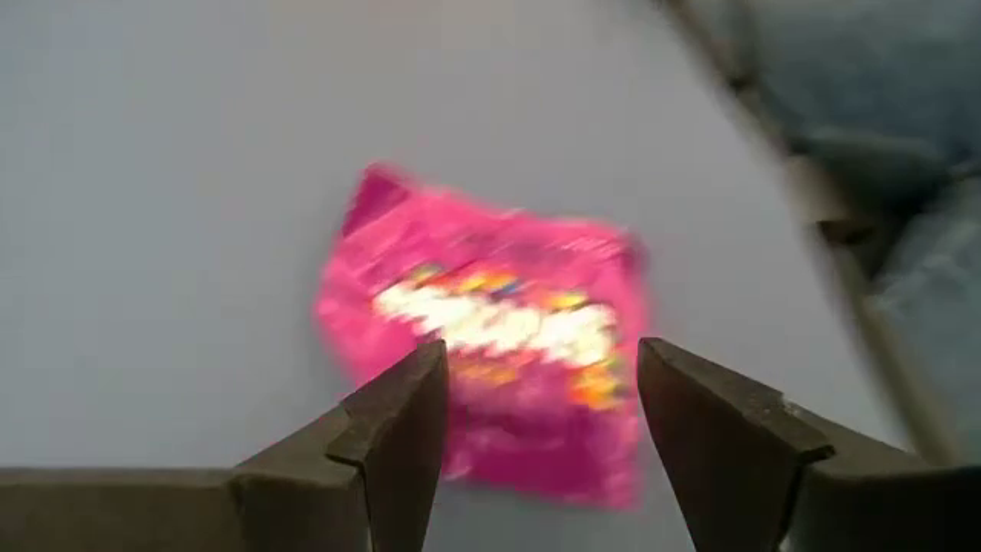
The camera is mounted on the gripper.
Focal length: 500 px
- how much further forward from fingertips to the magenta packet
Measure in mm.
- 8 millimetres
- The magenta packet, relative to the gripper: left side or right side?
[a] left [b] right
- [a] left
